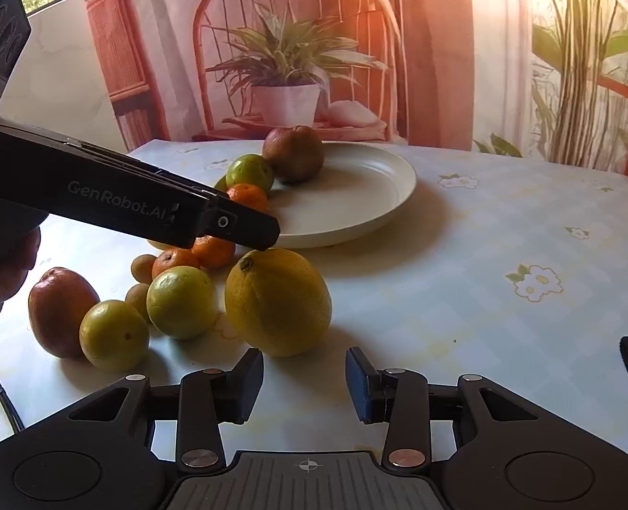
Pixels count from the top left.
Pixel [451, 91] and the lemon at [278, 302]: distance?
49.5cm
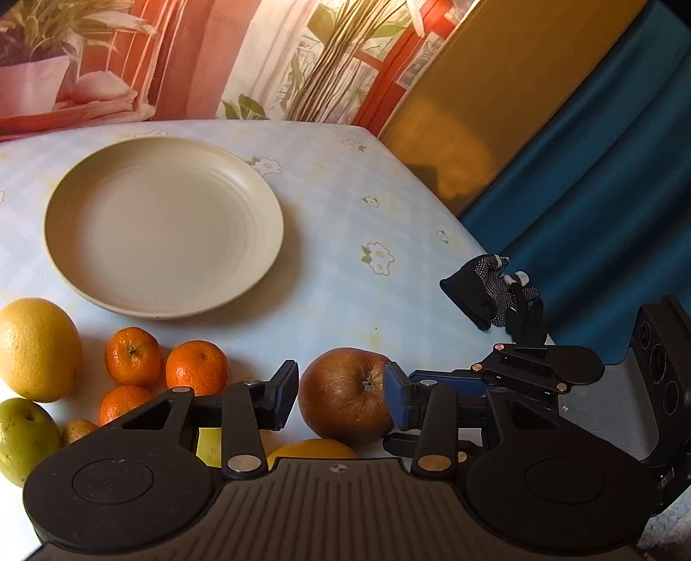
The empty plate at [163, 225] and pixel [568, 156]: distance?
78.0cm
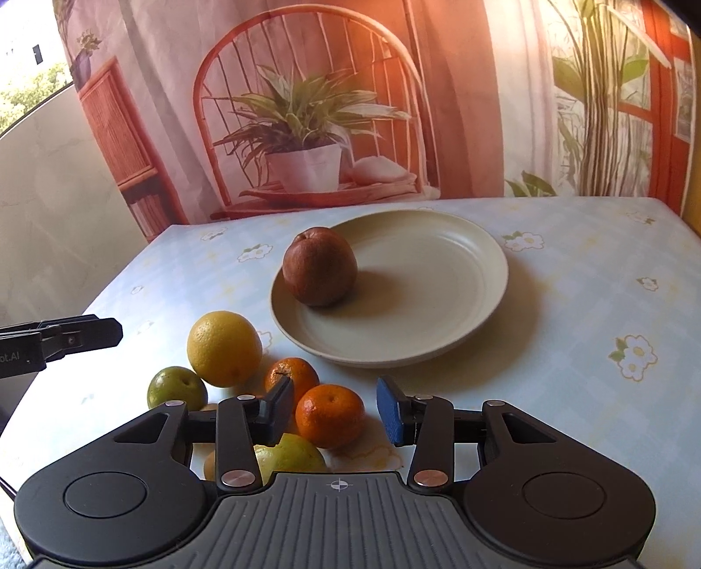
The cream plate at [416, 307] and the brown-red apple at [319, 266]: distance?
8.2cm
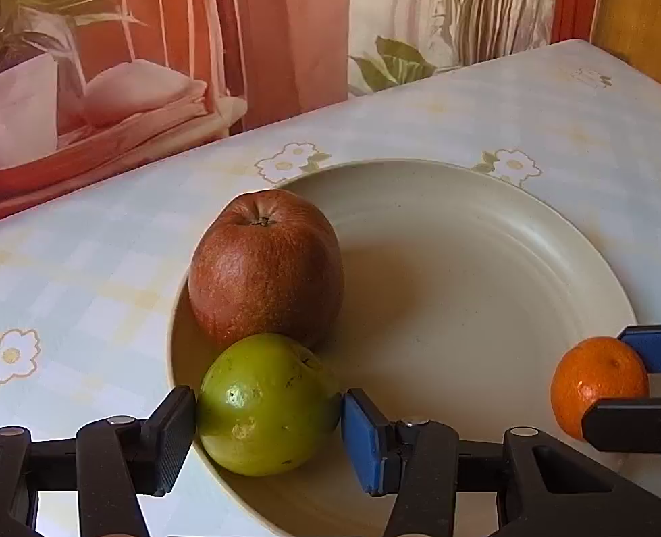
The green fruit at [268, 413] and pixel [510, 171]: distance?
23.2cm
